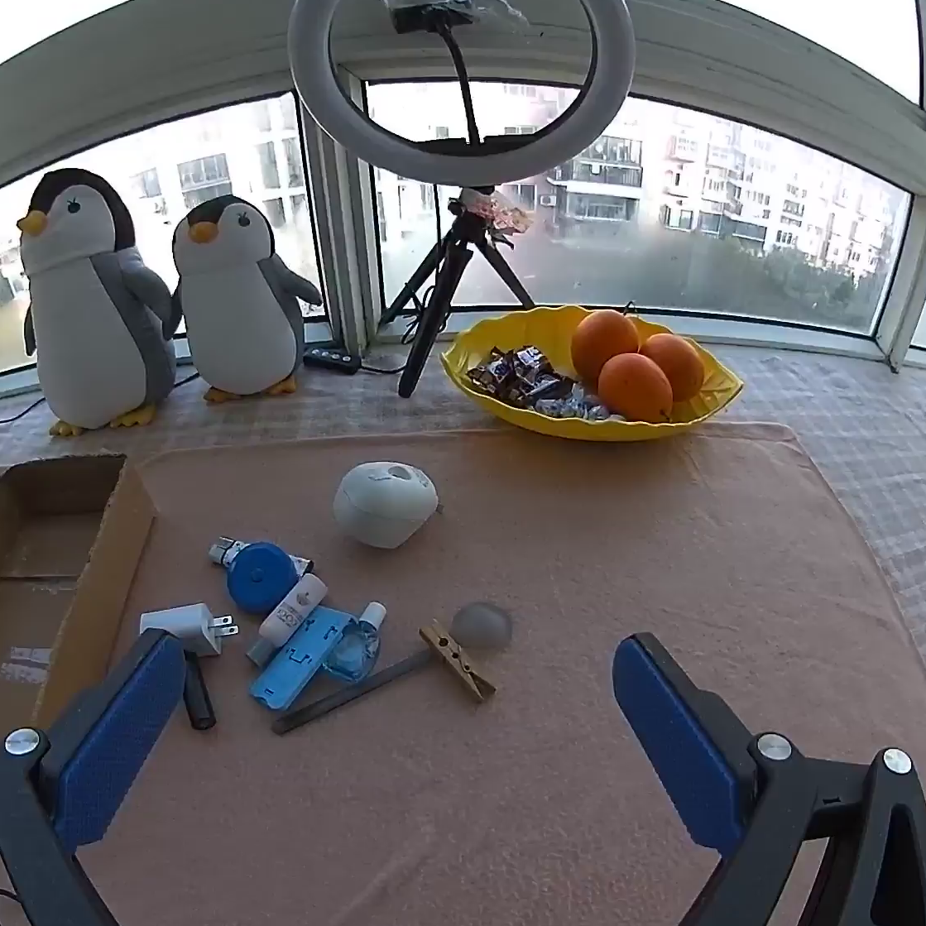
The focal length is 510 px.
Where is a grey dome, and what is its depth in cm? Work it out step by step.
Pixel: (482, 626)
Endpoints: (449, 623), (512, 630)
Size in the image = √((512 − 449)² + (630 − 623)²) = 63 px
Real size ≈ 4.1 cm
Distance = focal length × real size ÷ size in the image = 510 × 4.1 ÷ 63 = 33.2 cm
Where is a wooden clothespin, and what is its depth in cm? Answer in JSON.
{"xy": [459, 661], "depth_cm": 28.7}
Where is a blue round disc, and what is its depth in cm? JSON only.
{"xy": [259, 574], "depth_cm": 33.6}
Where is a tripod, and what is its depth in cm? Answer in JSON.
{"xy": [462, 61], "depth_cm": 29.6}
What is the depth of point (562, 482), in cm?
40.6
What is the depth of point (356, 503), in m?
0.336
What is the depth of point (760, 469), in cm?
39.7
